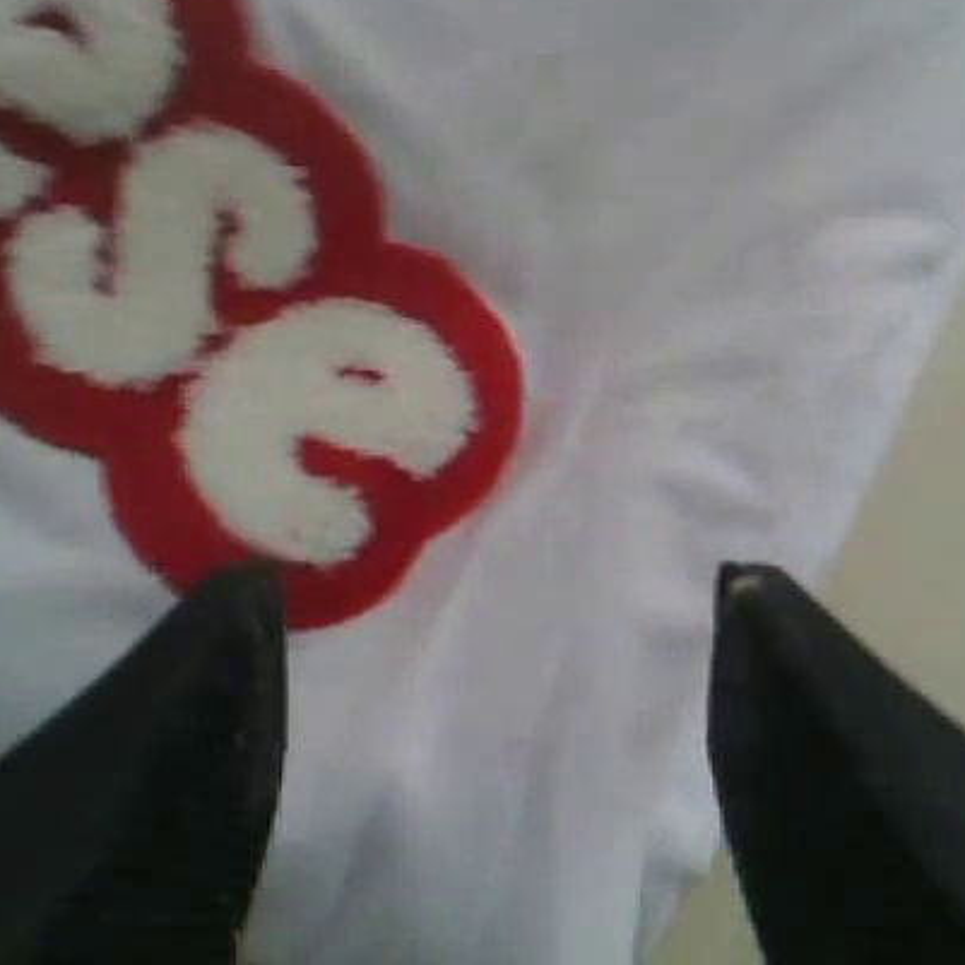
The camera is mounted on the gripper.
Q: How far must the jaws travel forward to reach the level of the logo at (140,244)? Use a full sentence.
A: For the fingertips to be even with the logo at (140,244), the arm must advance 7.2 centimetres.
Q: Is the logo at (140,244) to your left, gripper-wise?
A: yes
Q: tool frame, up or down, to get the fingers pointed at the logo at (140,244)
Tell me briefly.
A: It's up in the gripper's frame.
